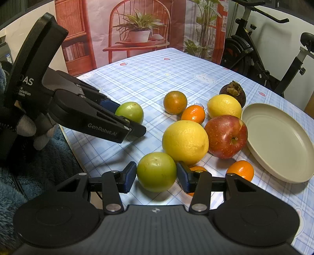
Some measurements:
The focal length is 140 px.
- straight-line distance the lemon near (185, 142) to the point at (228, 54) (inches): 53.1
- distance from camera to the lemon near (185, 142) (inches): 6.3
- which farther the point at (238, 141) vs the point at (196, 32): point at (196, 32)
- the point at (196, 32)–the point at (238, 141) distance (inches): 42.4
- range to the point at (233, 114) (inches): 8.3
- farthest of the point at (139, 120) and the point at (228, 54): point at (228, 54)
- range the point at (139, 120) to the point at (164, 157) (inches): 3.5
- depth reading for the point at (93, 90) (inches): 8.3
